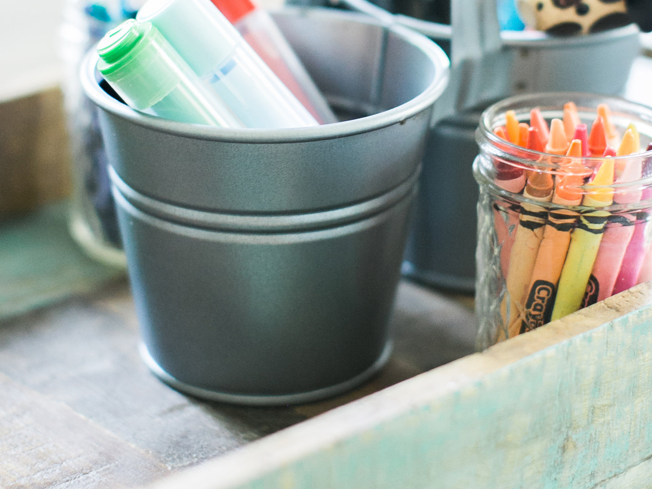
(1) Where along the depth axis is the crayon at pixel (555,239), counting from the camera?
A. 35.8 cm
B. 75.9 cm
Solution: B. 75.9 cm
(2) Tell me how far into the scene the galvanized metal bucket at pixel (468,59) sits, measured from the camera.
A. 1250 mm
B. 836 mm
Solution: B. 836 mm
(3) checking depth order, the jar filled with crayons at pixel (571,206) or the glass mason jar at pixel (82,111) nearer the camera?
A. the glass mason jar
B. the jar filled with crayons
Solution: B. the jar filled with crayons
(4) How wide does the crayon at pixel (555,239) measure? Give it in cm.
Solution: 0.8 cm.
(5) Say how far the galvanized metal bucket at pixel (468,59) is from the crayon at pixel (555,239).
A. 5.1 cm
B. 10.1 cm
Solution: B. 10.1 cm
